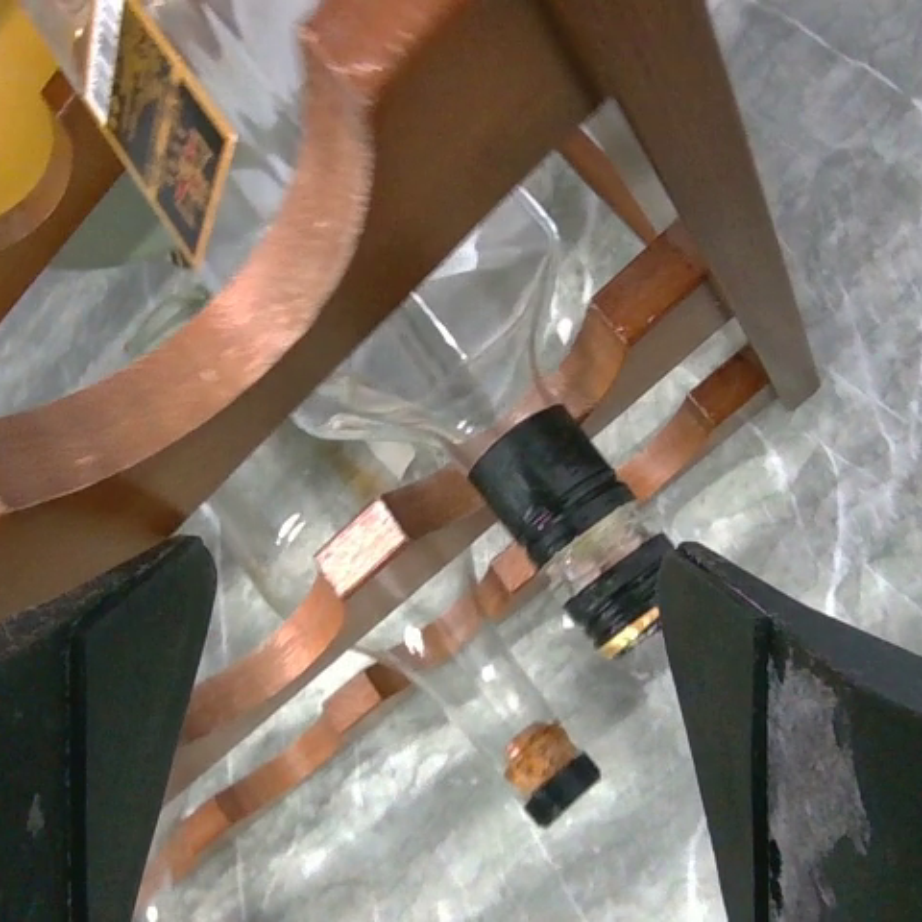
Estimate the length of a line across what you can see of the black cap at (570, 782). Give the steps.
True size ≈ 2.7 cm
Endpoints: (531, 818), (592, 762)
Size in the image = √((592 − 531)² + (818 − 762)²) = 83 px
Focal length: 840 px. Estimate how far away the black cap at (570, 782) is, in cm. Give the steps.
Depth = focal length × true size ÷ size in the image = 840 × 2.7 ÷ 83 = 27.3 cm
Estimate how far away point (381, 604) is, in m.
0.230
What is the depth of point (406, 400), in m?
0.202
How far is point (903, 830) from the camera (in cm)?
6.7
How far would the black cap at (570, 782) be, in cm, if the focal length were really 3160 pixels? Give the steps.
Depth = focal length × true size ÷ size in the image = 3160 × 2.7 ÷ 83 = 102.8 cm
